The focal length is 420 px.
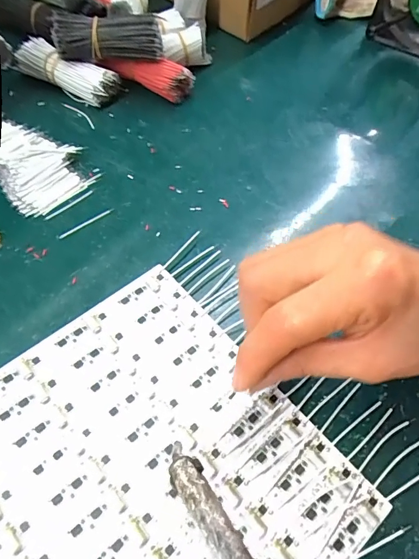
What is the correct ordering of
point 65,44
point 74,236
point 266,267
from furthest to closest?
point 65,44
point 74,236
point 266,267

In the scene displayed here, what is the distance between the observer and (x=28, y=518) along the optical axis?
0.205m

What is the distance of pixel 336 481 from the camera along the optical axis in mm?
224

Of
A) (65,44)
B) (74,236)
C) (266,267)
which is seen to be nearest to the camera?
(266,267)

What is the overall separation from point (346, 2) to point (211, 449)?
0.521m

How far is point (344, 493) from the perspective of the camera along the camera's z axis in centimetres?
22.1

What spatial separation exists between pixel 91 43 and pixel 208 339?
28.3 cm

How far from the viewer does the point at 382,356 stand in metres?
0.186

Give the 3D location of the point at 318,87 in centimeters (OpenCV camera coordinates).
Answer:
(11.0, -19.3, 42.3)

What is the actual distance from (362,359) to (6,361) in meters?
0.198

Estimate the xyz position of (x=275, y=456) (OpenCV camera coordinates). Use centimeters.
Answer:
(3.6, 9.7, 22.9)

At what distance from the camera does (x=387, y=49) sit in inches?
18.46

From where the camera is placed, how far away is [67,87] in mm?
388

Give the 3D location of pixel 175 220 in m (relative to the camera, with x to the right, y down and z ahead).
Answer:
(-0.026, -0.045, 0.321)

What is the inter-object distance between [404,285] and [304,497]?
0.421 ft

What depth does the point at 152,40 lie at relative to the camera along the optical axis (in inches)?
14.43

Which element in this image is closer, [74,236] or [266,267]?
[266,267]

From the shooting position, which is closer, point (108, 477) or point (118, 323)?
point (108, 477)

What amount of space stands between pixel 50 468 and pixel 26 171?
0.716ft

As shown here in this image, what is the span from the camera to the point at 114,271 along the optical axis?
0.290 meters

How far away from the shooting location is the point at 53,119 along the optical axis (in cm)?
37.8

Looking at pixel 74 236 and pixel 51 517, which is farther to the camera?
pixel 74 236

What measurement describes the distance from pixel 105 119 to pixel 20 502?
1.006ft
